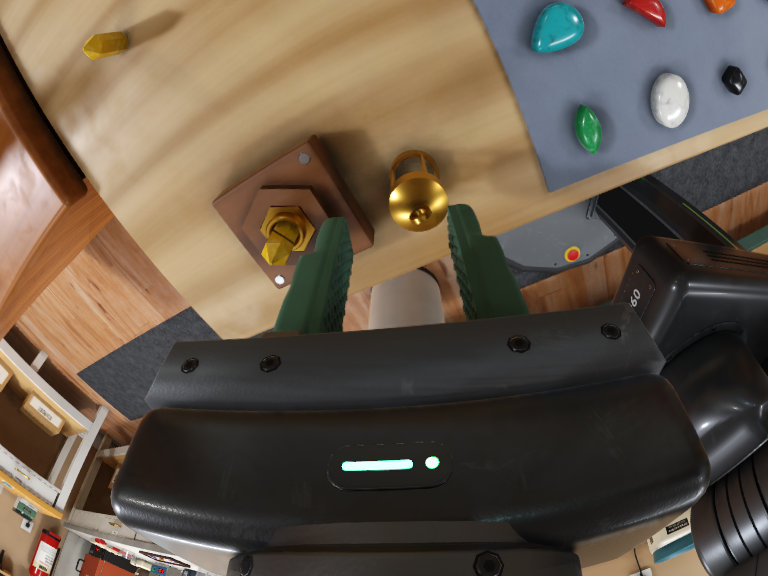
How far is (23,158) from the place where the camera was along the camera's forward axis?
0.569ft

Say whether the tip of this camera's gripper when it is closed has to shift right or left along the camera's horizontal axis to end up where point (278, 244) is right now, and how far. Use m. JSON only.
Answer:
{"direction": "left", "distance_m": 0.058}

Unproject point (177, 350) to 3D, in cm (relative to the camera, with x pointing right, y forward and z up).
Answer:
(-5.0, 8.2, -1.5)

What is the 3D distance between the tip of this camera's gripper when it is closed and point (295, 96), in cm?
9.9

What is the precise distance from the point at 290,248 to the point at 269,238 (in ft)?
0.039

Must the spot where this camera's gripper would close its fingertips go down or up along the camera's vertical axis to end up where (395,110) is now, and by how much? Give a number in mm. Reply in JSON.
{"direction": "up", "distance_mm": 71}

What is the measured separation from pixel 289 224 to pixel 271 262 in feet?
0.095

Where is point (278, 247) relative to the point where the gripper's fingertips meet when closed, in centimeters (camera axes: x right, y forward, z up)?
(-5.8, 1.7, -0.5)

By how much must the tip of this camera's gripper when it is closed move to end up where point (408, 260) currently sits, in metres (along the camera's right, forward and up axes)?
(0.010, 0.086, -0.007)

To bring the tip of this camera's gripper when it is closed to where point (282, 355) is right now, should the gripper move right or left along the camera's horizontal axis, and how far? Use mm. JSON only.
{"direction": "left", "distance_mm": 28}

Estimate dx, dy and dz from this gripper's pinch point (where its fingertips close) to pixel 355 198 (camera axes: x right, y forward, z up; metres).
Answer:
(-0.024, 0.060, 0.029)

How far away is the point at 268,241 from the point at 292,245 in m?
0.014

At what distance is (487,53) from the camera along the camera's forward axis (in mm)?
168

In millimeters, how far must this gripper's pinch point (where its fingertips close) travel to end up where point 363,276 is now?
98

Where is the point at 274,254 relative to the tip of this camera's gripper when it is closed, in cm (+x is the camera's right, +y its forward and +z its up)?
(-6.0, 1.6, -0.9)

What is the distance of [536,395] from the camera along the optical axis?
2.37 inches

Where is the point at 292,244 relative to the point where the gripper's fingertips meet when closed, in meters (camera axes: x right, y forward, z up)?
(-0.054, 0.028, -0.002)

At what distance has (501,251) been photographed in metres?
0.120

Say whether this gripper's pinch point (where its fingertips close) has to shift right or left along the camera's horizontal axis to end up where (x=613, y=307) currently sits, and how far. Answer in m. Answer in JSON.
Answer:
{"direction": "right", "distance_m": 0.045}

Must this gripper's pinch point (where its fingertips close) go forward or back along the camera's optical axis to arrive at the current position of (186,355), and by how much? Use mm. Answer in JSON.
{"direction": "back", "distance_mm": 82}
